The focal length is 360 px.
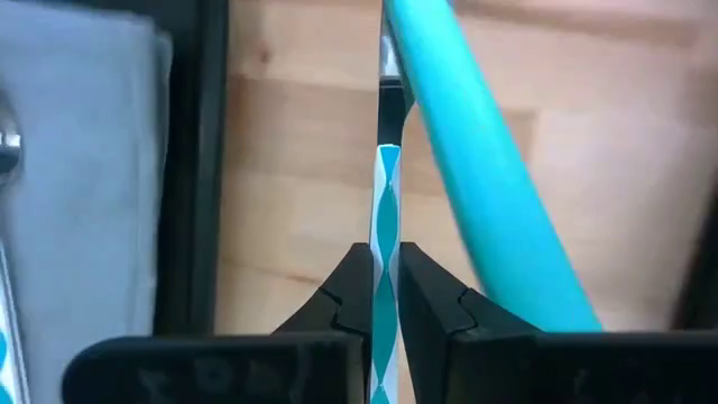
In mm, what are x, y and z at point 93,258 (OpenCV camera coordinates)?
(-137, 29, 187)

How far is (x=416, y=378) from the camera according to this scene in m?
0.082

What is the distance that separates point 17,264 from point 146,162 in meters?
0.097

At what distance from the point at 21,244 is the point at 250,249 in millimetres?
119

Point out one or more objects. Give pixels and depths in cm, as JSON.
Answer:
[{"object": "thin teal-patterned utensil handle", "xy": [385, 242], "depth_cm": 9.7}]

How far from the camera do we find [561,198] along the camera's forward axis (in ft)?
0.554

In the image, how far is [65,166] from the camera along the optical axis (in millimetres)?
176

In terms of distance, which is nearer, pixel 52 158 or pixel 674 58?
pixel 674 58

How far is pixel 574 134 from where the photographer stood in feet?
0.532

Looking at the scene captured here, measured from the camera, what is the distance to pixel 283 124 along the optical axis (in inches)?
6.73

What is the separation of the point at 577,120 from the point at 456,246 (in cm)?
7.8

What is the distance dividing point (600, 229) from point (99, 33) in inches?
9.48

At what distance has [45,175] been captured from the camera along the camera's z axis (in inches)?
6.99

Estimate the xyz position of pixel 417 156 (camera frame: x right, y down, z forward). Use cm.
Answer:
(2.8, -2.1, 16.9)

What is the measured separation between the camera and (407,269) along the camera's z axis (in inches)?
3.41

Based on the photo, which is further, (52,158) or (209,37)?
(52,158)

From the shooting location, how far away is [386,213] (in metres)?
0.097
